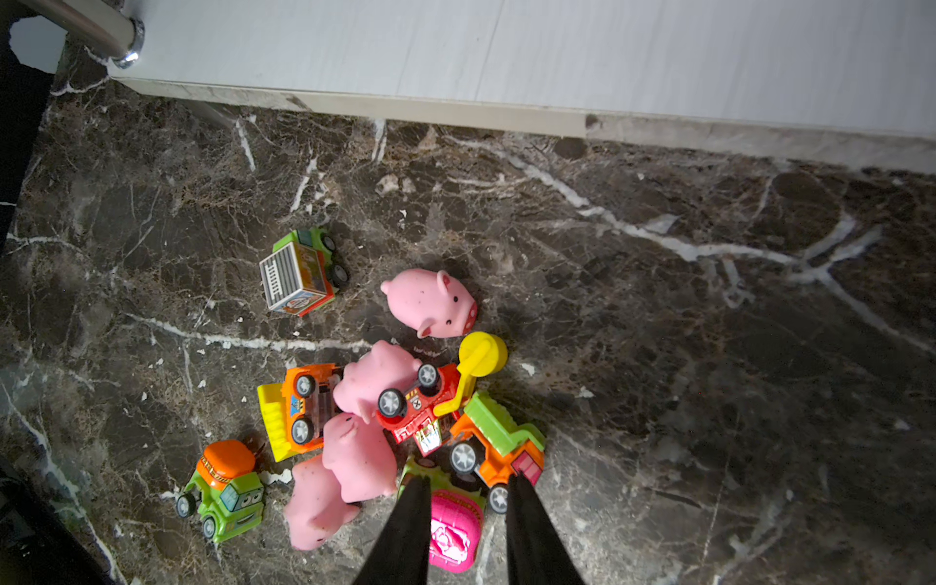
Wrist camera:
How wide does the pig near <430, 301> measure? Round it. 3 centimetres wide.
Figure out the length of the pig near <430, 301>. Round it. I'd guess 5 centimetres.
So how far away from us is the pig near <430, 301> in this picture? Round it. About 16 centimetres.
